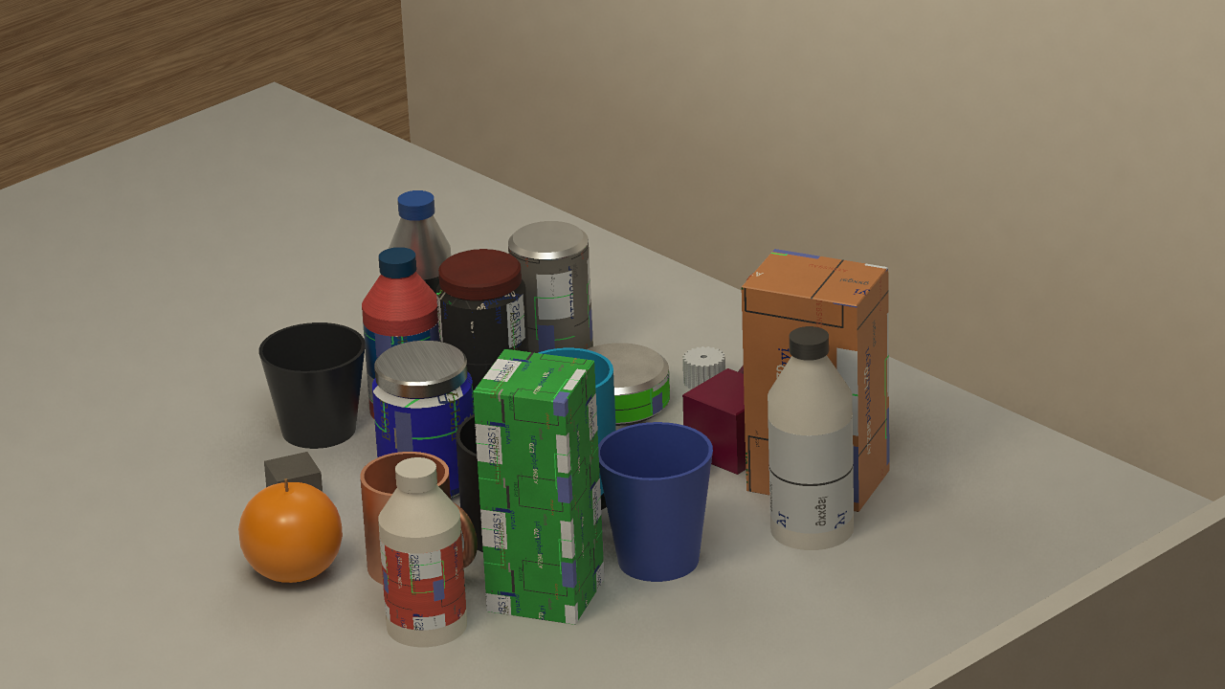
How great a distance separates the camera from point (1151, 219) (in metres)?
3.274

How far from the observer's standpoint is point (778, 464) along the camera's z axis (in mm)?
3021

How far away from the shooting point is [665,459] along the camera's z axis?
303.8 centimetres

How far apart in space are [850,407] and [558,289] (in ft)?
1.117

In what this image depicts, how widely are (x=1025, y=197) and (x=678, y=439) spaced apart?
0.501m

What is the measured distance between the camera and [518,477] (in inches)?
114.78

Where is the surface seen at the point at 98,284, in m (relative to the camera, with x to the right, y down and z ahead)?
(-0.451, -0.052, 3.483)

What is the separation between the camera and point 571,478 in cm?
290.9

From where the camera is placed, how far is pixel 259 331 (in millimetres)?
3394

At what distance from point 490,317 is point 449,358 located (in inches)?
2.45

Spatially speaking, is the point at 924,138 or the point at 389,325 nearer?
the point at 389,325

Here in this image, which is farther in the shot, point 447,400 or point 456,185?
point 456,185

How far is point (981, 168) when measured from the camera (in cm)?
340.5

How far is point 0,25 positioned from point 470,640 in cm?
313.8

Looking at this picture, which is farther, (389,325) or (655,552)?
(389,325)

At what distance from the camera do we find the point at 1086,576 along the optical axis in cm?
279.1

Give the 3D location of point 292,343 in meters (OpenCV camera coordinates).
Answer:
(-0.261, -0.001, 3.236)
